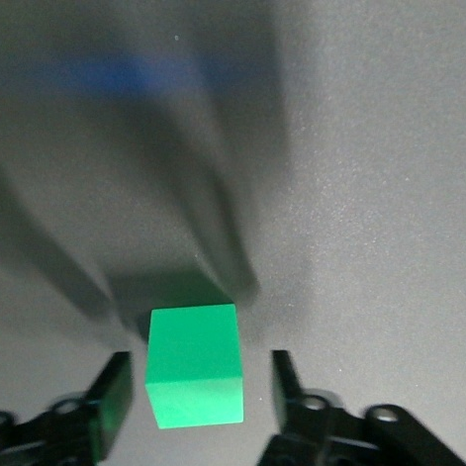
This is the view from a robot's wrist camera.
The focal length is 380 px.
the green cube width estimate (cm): 3.4
